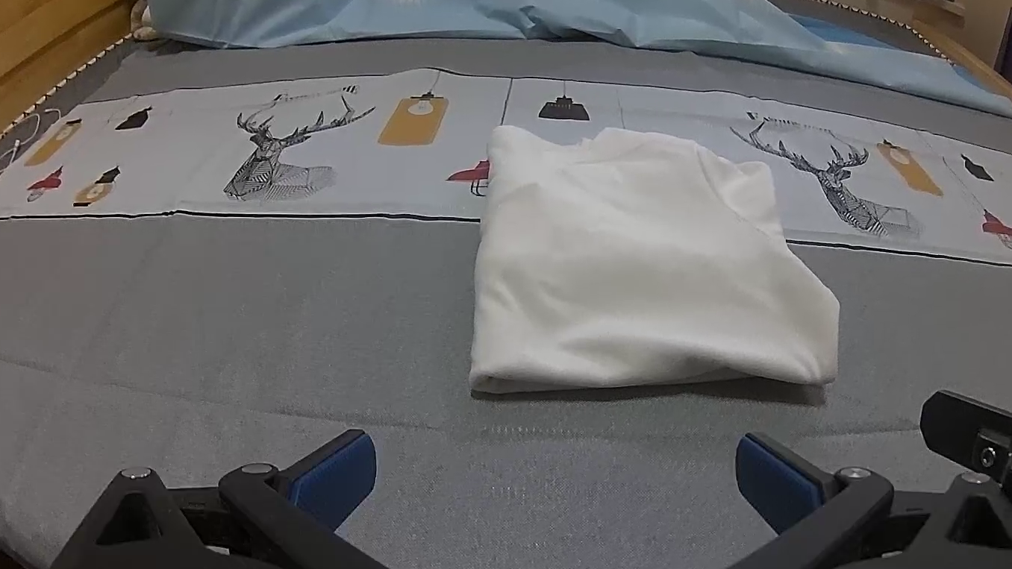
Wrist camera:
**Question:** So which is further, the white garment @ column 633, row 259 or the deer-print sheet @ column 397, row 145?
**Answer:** The deer-print sheet.

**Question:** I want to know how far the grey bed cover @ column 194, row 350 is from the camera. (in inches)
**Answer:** Looks like 13.6 inches.

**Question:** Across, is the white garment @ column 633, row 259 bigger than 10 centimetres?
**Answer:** yes

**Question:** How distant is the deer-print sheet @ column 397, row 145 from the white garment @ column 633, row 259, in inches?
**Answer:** Approximately 12.7 inches.

